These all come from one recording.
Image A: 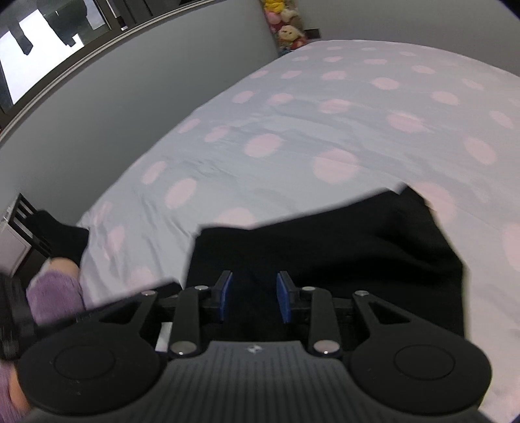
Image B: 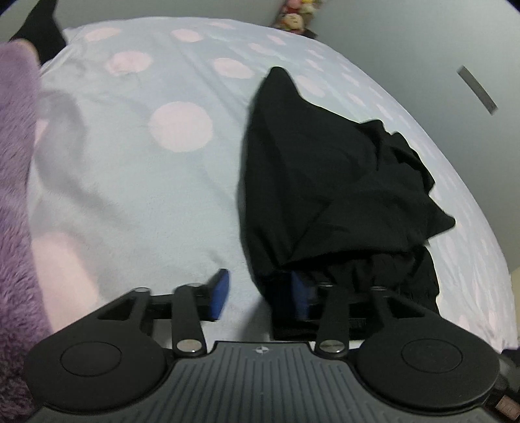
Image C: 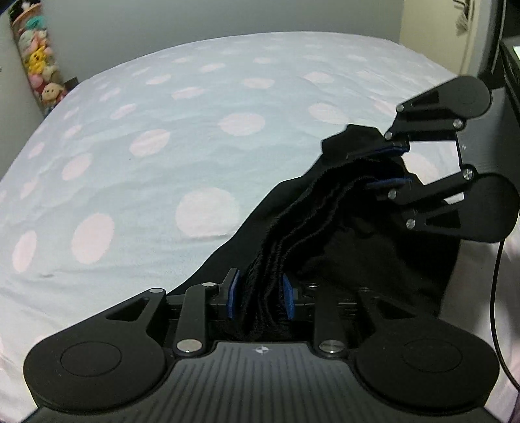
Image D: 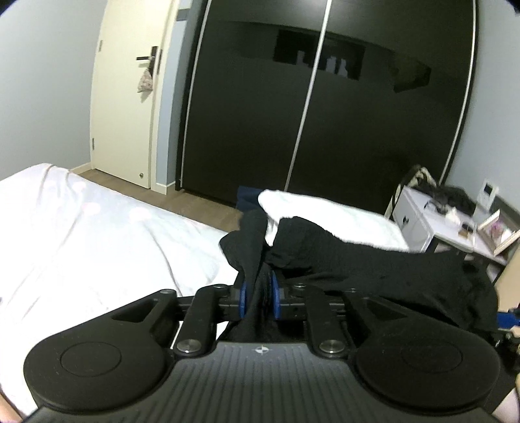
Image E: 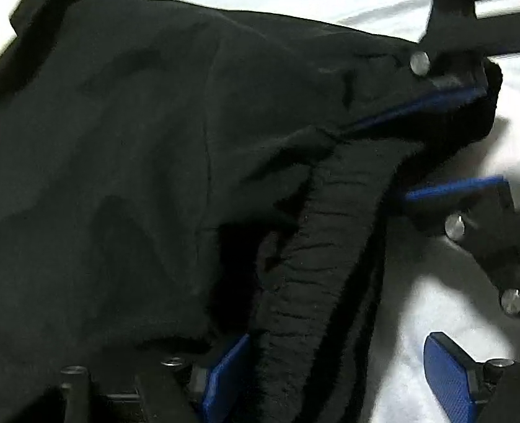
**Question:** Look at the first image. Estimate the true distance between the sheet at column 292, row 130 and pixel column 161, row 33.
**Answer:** ~123.5 cm.

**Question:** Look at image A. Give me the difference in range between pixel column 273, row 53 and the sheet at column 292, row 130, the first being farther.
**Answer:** ~111.2 cm.

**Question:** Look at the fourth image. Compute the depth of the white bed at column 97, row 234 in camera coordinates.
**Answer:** ~44.4 cm.

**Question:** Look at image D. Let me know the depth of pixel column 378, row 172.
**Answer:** ~116.1 cm.

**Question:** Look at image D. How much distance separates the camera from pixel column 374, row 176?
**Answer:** ~117.6 cm.

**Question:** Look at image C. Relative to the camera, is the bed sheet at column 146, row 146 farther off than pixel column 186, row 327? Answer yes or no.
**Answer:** Yes.

